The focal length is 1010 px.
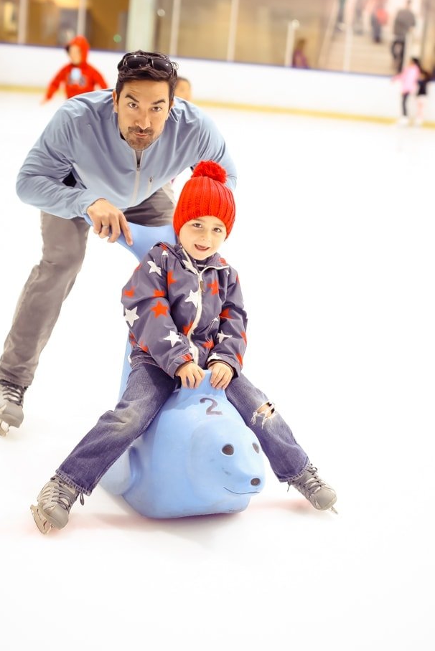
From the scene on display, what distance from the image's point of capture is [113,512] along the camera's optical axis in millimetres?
2154

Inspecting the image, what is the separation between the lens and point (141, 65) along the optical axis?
7.29 ft

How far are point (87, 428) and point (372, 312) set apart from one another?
6.36ft

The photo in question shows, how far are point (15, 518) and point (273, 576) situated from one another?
1.83 feet

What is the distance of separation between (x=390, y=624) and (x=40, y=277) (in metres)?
1.27

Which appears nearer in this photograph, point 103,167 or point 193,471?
point 193,471

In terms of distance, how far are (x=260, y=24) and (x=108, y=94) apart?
17.6 meters

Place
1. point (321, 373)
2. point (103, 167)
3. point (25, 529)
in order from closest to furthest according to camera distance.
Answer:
point (25, 529) < point (103, 167) < point (321, 373)

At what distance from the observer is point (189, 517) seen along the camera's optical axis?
7.07 ft

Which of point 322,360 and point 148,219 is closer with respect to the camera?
point 148,219

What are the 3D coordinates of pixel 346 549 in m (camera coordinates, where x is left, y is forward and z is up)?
(-0.27, 2.09, -0.47)

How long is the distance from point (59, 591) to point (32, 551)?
17 centimetres

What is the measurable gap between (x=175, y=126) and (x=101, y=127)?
0.18 m

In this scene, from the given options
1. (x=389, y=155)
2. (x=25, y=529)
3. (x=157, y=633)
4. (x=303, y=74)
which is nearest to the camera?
(x=157, y=633)

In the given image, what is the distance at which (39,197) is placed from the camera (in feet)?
7.81

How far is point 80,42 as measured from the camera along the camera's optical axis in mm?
9379

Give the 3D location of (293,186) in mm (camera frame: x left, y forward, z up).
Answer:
(-620, 8136, 1133)

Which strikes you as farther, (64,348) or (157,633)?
(64,348)

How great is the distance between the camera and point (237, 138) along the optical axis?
1127cm

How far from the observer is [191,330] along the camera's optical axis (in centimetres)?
213

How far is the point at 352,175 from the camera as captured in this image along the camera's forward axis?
9.03m

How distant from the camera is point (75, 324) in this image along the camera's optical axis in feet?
12.0

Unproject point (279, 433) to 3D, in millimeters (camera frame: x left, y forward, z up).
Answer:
(-135, 2195, -236)
